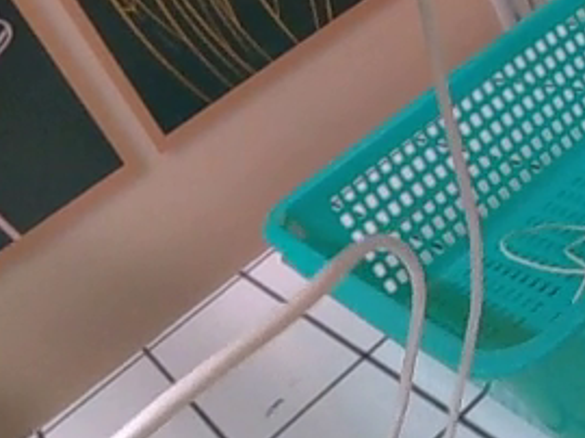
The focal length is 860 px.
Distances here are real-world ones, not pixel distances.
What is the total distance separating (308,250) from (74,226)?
1.100 ft

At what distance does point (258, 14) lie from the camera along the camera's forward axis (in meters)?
0.788

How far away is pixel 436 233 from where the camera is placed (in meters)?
0.580

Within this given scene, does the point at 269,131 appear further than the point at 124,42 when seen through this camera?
Yes

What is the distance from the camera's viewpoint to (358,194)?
0.560 meters

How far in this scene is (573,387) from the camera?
36.4 cm

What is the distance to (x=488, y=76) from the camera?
0.582m

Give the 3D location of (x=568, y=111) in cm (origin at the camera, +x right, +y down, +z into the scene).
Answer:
(20.1, -7.8, 60.4)

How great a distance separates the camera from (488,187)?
23.16 inches

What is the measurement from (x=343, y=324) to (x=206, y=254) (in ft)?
0.784

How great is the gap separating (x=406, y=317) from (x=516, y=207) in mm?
236

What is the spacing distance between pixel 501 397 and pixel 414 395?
86 mm

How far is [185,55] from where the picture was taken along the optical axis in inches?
30.16

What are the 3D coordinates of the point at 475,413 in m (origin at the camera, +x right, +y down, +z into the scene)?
(0.101, 0.106, 0.468)

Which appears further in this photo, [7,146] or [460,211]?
[7,146]

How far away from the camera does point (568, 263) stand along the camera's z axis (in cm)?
52.0

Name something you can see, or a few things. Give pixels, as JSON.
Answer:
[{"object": "pale cable", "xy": [417, 295]}]

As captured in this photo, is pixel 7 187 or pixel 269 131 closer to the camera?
pixel 7 187
